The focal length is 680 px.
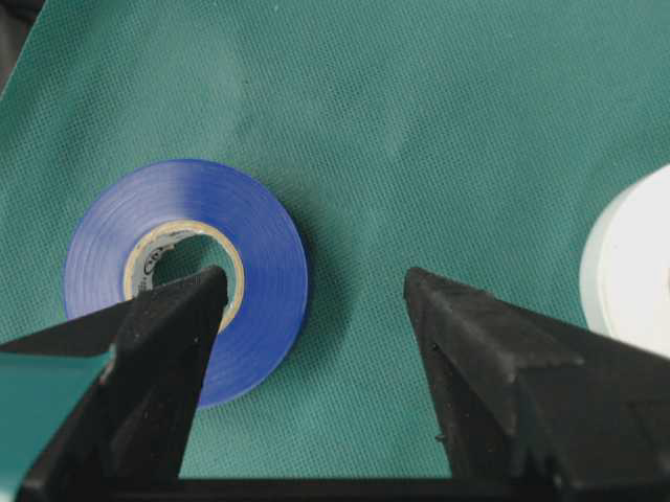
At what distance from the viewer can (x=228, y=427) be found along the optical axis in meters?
0.22

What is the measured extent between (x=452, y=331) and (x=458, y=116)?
11.4cm

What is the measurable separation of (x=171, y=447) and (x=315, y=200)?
115 mm

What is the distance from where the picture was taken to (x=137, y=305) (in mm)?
119

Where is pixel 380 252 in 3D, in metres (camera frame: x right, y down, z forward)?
(0.016, -0.003, 0.217)

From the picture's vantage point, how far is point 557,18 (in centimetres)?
22.0

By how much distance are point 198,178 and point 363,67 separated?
0.218ft

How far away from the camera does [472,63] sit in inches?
8.68

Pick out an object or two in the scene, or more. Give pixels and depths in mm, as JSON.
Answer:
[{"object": "blue roll", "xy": [276, 261], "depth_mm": 200}]

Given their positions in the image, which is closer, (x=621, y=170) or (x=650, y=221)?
(x=650, y=221)

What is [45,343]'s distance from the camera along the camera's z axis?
0.10 meters

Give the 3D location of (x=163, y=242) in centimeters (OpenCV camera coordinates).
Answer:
(-5.2, -0.6, 21.4)

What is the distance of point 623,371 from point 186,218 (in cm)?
14.5

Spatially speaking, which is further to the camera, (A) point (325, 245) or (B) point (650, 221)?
(A) point (325, 245)

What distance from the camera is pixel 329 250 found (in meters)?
0.22

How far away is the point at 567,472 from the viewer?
0.08 metres

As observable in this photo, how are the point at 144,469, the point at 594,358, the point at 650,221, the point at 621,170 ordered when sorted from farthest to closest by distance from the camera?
1. the point at 621,170
2. the point at 650,221
3. the point at 144,469
4. the point at 594,358

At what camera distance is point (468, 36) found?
221 mm
